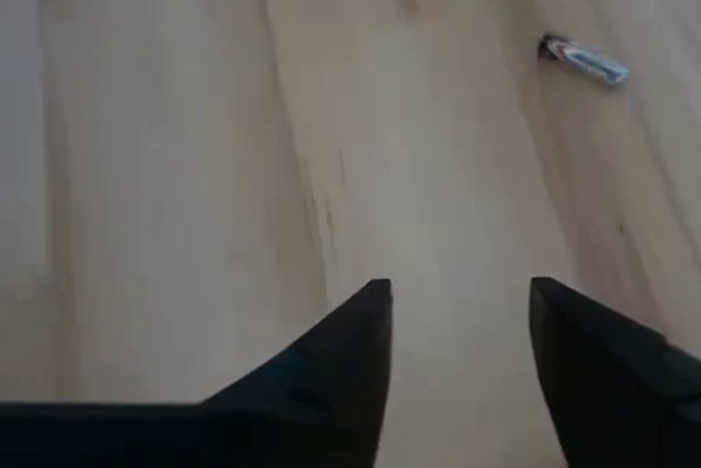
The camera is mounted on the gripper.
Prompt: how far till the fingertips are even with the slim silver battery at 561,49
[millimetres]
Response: I'd say 172 millimetres.

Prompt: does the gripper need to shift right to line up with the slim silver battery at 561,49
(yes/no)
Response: yes

